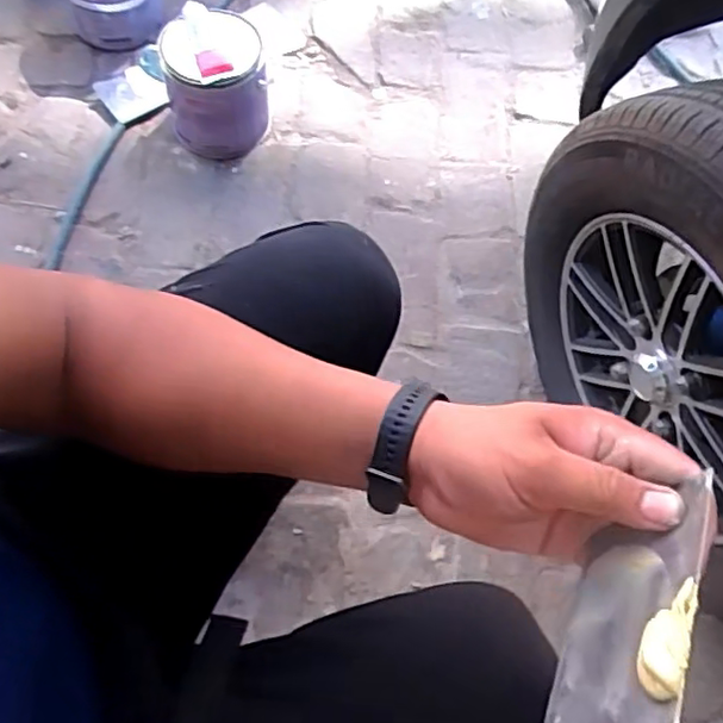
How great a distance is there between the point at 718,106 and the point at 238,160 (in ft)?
2.45

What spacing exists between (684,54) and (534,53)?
27.5 cm

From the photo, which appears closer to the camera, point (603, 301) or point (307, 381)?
point (307, 381)

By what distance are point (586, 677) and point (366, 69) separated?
1.12 meters

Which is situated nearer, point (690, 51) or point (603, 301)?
point (603, 301)

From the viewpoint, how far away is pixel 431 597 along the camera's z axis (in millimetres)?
566

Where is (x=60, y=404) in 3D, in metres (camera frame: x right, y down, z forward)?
(-0.183, 0.026, 0.436)

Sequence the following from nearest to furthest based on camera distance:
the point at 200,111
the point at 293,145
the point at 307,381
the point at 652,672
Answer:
the point at 652,672, the point at 307,381, the point at 200,111, the point at 293,145

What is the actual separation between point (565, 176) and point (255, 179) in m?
0.54

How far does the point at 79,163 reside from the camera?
1117 mm

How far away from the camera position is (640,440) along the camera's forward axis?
0.35 meters

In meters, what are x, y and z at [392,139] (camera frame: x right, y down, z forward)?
(0.052, -0.373, 1.184)

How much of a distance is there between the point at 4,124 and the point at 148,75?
0.802 feet

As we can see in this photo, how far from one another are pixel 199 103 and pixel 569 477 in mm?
882

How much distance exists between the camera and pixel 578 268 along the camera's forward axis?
0.83 metres

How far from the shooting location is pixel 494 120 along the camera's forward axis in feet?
4.01

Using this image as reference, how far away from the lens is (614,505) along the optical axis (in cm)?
33.4

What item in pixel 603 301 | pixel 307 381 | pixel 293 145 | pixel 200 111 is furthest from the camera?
pixel 293 145

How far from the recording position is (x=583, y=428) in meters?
0.36

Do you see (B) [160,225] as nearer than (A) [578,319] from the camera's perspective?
No

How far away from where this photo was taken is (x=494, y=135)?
1.20 meters

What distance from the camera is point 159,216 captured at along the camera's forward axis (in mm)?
1091

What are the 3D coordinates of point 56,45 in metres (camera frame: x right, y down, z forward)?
(-0.524, -0.542, 1.196)
